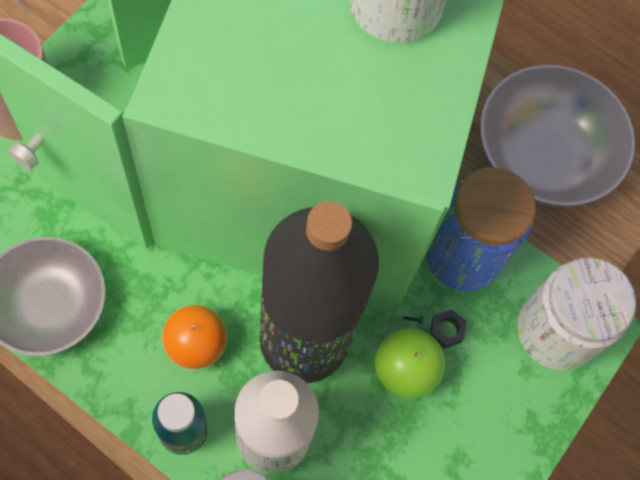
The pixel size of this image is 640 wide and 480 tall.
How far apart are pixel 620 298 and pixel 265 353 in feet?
1.075

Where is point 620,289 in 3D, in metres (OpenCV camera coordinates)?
(0.269, 0.044, 0.867)

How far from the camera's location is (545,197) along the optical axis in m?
1.005

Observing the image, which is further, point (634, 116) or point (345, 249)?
point (634, 116)

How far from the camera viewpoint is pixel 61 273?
0.949 metres

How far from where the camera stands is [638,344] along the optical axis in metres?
1.638

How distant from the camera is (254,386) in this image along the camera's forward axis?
791 mm

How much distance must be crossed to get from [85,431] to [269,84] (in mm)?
386

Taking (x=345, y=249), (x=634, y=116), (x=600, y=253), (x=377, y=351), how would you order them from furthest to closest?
(x=634, y=116) → (x=600, y=253) → (x=377, y=351) → (x=345, y=249)

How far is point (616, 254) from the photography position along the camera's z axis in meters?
1.005

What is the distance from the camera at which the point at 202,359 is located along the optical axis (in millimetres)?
891

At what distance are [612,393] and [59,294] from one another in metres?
1.012

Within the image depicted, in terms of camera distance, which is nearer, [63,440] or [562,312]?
[562,312]

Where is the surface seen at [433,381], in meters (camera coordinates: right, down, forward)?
(0.105, 0.131, 0.894)

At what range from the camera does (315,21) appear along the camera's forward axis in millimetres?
760

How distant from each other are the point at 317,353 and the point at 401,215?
0.157 m

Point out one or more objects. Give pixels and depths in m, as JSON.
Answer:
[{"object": "jar", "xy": [576, 313], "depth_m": 0.856}, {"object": "bottle", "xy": [315, 289], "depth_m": 0.698}]

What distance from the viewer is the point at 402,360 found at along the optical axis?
887 millimetres
